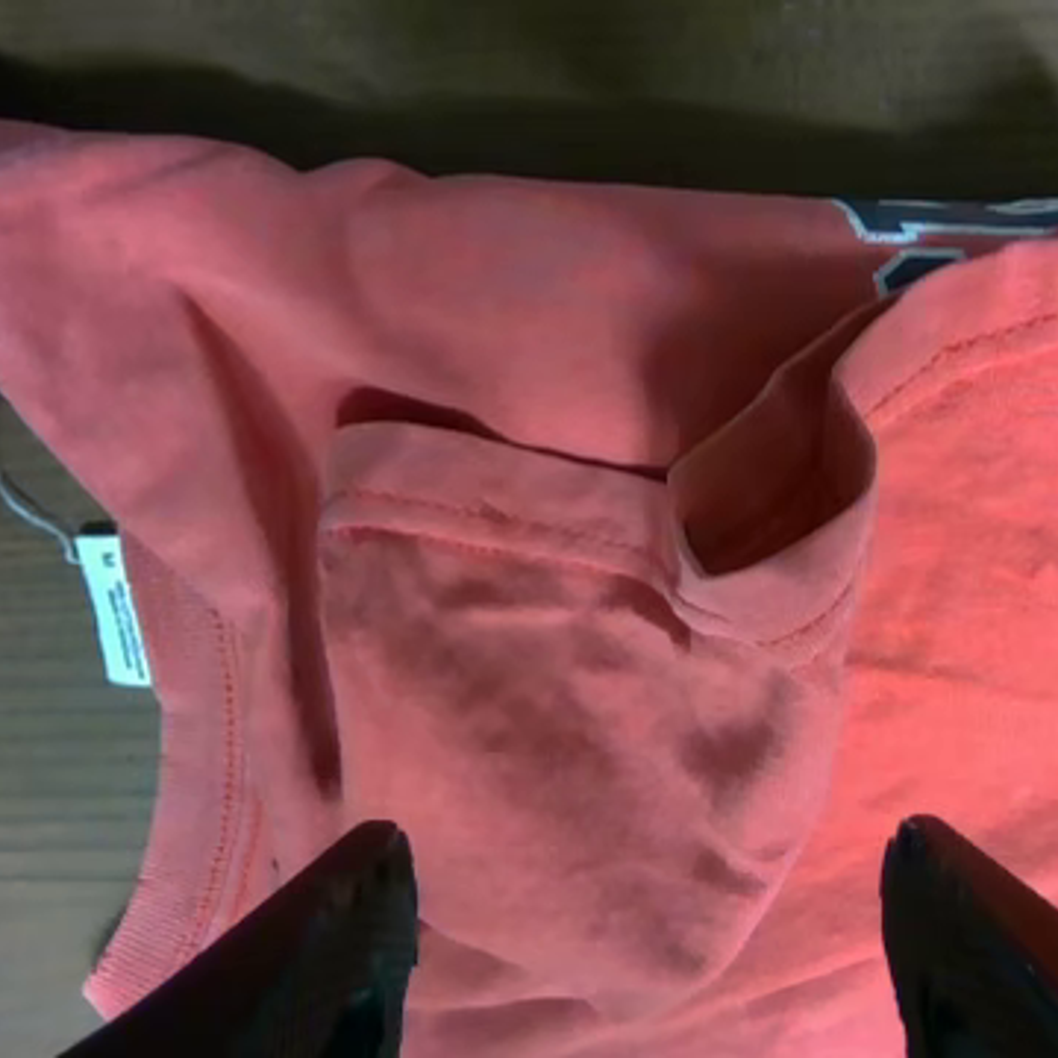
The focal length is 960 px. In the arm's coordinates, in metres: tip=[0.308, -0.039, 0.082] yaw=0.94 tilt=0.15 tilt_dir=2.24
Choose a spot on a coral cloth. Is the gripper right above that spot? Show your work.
Coral cloth: pixel (680, 559)
Where the gripper would land: (629, 596)
Gap right in the picture ≈ 0.008 m
Gap up in the picture ≈ 0.007 m
Picture right, in the arm's axes = (cos(yaw), sin(yaw)) = (cos(0.94), sin(0.94)) = (0.590, 0.808)
Picture up, in the arm's axes = (-sin(yaw), cos(yaw)) = (-0.808, 0.590)
Move = gap right × picture right + gap up × picture up = 0.008 × (0.590, 0.808) + 0.007 × (-0.808, 0.590) = (-0.001, 0.011) m
Target = tip + move = (0.308, -0.039) + (-0.001, 0.011) = (0.307, -0.028) m
Length of the move = √((-0.001)² + 0.011²) = 0.011 m
Lined up (within 0.02 m)? 0.011 < 0.02, so yes
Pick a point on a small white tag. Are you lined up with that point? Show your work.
Small white tag: pixel (98, 548)
Where the gripper would land: (629, 596)
Gap right in the picture ≈ -0.100 m
Gap up in the picture ≈ 0.003 m
Picture right, in the arm's axes = (cos(yaw), sin(yaw)) = (cos(0.94), sin(0.94)) = (0.590, 0.808)
Picture up, in the arm's axes = (-sin(yaw), cos(yaw)) = (-0.808, 0.590)
Move = gap right × picture right + gap up × picture up = -0.100 × (0.590, 0.808) + 0.003 × (-0.808, 0.590) = (-0.061, -0.079) m
Target = tip + move = (0.308, -0.039) + (-0.061, -0.079) = (0.247, -0.118) m
Length of the move = √((-0.061)² + (-0.079)²) = 0.100 m
Lined up (within 0.02 m)? 0.100 ≥ 0.02, so no
